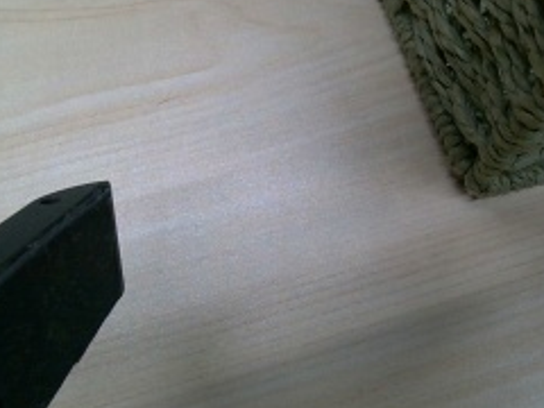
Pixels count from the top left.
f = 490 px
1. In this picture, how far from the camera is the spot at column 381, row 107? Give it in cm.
13.7 cm
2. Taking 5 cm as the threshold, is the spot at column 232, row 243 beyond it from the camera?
yes
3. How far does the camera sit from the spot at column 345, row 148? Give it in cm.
13.3 cm
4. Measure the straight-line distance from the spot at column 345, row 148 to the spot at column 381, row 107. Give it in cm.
1.7 cm
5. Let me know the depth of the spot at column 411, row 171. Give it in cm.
12.9 cm
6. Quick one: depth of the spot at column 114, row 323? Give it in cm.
12.0 cm
